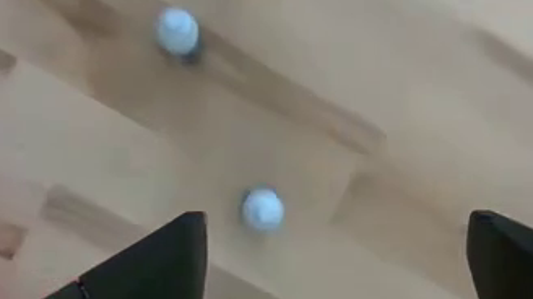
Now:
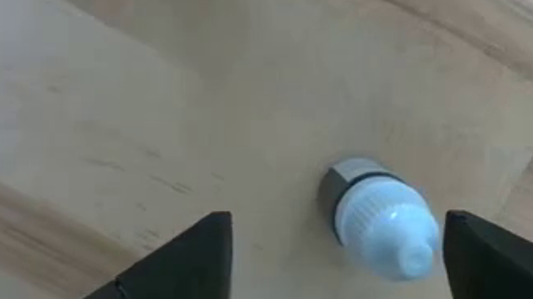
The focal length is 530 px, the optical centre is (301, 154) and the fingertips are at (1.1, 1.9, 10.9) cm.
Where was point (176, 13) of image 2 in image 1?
[176, 122]
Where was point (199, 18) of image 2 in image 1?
[187, 124]
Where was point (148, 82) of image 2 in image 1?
[163, 154]
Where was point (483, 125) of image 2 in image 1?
[323, 168]
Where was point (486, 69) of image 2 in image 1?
[324, 141]
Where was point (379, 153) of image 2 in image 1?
[271, 183]
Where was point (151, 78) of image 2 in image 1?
[165, 152]
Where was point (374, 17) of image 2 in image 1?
[269, 119]
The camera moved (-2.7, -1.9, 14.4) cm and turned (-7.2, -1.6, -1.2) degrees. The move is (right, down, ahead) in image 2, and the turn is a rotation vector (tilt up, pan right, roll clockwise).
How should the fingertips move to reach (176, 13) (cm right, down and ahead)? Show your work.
In image 1: (176, 122)
Lens distortion: small
With the camera's turn undone = (176, 122) rotated by (7.2, 1.6, 1.2) degrees = (191, 52)
Parallax in y = 52 - 13 = 39 px
Pixels from centre = 52 - 154 = -102 px
Depth = (focal length * move down - pixels from centre * move ahead) / parallax = (530 * (-1.9) - (-102) * 14.4) / 39 = (-1007 - (-1468.8)) / 39 = 461.8 / 39 = 11.8 cm
Right of the camera = (x - centre x) * depth / focal length = (176 - 301) * 11.8 / 530 = -2.8 cm
Down from the camera = (y - centre y) * depth / focal length = (13 - 154) * 11.8 / 530 = -3.1 cm
From the fingertips = (right, down, depth) - fingertips = (-2.8, -3.1, 11.8) - (1.1, 1.9, 10.9) = (-3.9, -5.0, 0.9) cm
Between the fingers? no
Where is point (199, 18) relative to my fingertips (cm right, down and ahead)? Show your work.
In image 1: (187, 124)
Lens distortion: small
With the camera's turn undone = (187, 124) rotated by (7.2, 1.6, 1.2) degrees = (202, 54)
Parallax in y = 54 - 18 = 36 px
Pixels from centre = 54 - 154 = -100 px
Depth = (focal length * move down - pixels from centre * move ahead) / parallax = (530 * (-1.9) - (-100) * 14.4) / 36 = (-1007 - (-1440)) / 36 = 433 / 36 = 12.0 cm
Right of the camera = (x - centre x) * depth / focal length = (199 - 301) * 12.0 / 530 = -2.3 cm
Down from the camera = (y - centre y) * depth / focal length = (18 - 154) * 12.0 / 530 = -3.1 cm
From the fingertips = (right, down, depth) - fingertips = (-2.3, -3.1, 12.0) - (1.1, 1.9, 10.9) = (-3.4, -5.0, 1.1) cm
Between the fingers? no
